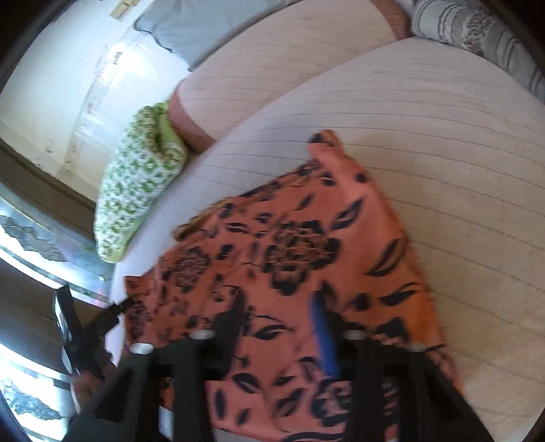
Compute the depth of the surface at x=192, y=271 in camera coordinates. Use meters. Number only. 0.265
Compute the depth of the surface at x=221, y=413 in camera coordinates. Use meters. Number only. 0.135
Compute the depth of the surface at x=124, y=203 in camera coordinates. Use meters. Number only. 0.493
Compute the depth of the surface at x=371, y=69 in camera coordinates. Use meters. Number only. 0.271
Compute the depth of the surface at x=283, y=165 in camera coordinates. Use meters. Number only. 0.288
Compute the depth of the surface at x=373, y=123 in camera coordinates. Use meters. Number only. 0.223
